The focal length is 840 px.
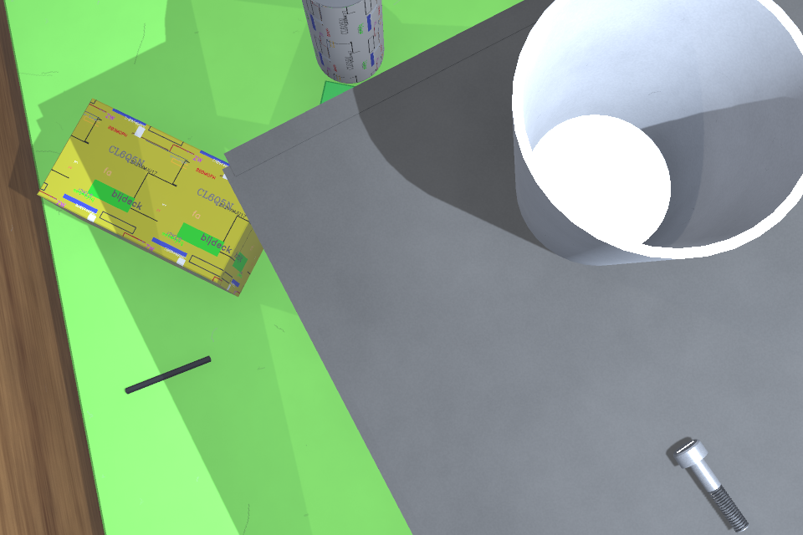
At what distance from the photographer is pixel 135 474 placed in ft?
1.986

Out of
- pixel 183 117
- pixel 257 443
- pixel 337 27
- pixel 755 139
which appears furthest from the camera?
pixel 183 117

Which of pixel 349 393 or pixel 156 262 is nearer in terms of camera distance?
pixel 349 393

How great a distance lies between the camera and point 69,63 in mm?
655

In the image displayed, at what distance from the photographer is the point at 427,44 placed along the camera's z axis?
65.8 centimetres

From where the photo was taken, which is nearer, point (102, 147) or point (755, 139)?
point (755, 139)

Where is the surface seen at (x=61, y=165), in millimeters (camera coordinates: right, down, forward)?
(-227, -68, 564)

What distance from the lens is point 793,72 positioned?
252 mm

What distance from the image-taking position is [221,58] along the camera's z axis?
0.656m

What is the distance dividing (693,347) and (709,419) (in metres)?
0.028

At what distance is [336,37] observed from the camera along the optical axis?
567 millimetres

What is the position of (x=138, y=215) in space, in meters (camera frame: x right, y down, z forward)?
(-0.174, -0.035, 0.559)

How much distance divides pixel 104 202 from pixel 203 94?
0.445ft

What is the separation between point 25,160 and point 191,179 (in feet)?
0.694

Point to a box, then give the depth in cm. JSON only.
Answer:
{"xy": [155, 196], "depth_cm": 56.1}

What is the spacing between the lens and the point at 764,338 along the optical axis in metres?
0.327

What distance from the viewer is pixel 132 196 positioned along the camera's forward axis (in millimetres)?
561

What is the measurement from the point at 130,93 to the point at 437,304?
419mm
